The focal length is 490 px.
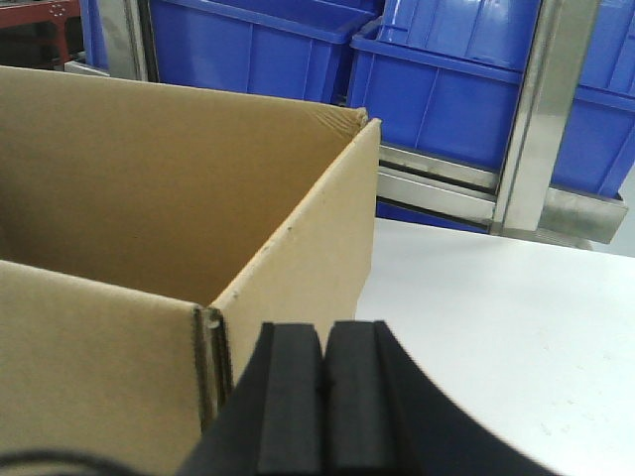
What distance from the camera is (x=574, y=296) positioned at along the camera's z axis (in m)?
0.62

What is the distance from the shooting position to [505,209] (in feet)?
2.46

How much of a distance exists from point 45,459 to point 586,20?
0.70 m

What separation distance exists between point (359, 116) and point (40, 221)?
1.219 feet

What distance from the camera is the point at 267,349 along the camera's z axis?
9.9 cm

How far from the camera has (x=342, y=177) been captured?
0.993ft

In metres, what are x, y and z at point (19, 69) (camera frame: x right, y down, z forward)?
(-0.275, -0.141, 0.457)

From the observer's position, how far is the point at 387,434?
0.07 metres

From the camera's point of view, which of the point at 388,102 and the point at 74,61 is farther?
the point at 74,61

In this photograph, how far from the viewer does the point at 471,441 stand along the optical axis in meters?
0.07

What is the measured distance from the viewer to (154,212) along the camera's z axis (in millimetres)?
485

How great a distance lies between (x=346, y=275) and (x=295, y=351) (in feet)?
0.85

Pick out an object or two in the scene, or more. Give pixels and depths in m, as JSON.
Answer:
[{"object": "metal shelf", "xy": [542, 120], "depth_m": 0.677}]

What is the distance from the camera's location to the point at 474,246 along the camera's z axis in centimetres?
71.2

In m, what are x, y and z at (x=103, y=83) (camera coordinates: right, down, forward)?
(-0.189, -0.123, 0.439)

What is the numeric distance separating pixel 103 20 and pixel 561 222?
807 mm

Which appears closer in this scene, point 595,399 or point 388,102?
point 595,399

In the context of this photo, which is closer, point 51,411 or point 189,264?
point 51,411
